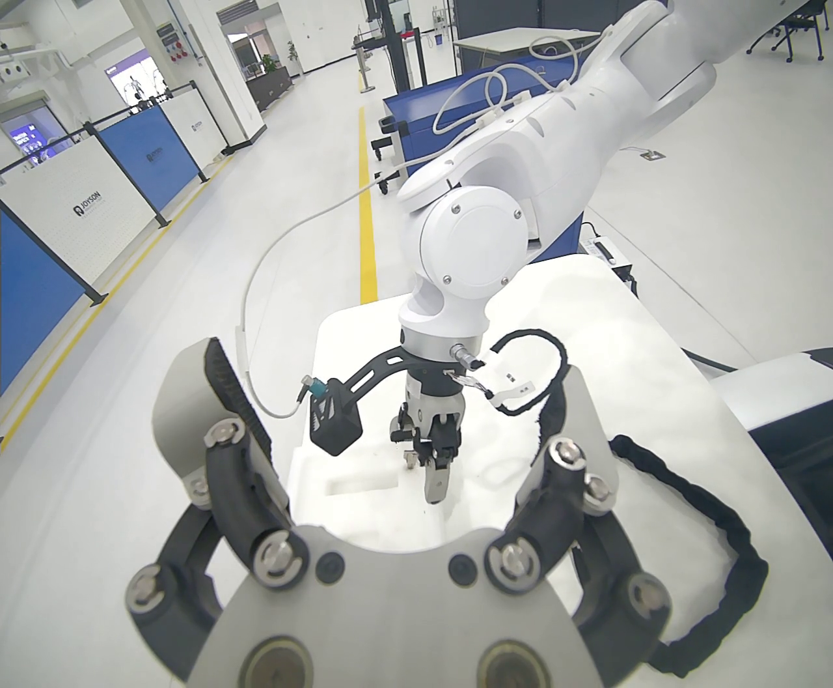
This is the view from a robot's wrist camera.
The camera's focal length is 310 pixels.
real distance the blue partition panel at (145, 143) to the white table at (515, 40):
414.6 cm.
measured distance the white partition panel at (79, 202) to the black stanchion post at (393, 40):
306.8 cm.
